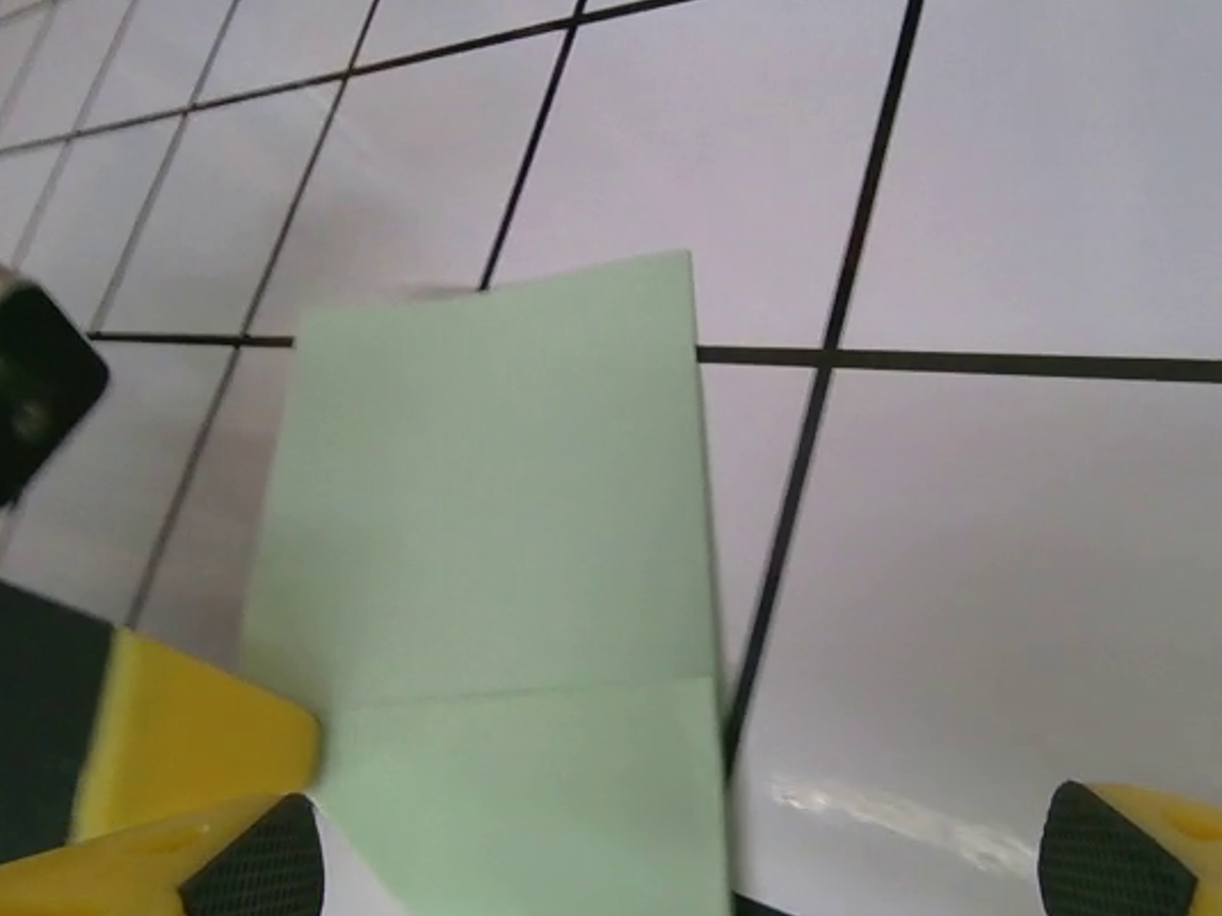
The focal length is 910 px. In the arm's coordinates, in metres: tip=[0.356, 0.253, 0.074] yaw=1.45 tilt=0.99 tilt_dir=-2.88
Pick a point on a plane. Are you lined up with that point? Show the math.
Plane: pixel (492, 521)
Spot straight below the gripper: (875, 861)
Error right in the picture ≈ -0.080 m
Error up in the picture ≈ 0.076 m
Picture right, in the arm's axes = (cos(yaw), sin(yaw)) = (cos(1.45), sin(1.45)) = (0.121, 0.993)
Picture up, in the arm's axes = (-sin(yaw), cos(yaw)) = (-0.993, 0.121)
Move = error right × picture right + error up × picture up = -0.080 × (0.121, 0.993) + 0.076 × (-0.993, 0.121) = (-0.085, -0.070) m
Goal = tip + move = (0.356, 0.253) + (-0.085, -0.070) = (0.271, 0.183) m
Length of the move = √((-0.085)² + (-0.070)²) = 0.110 m
Lined up (within 0.02 m)? 0.110 ≥ 0.02, so no
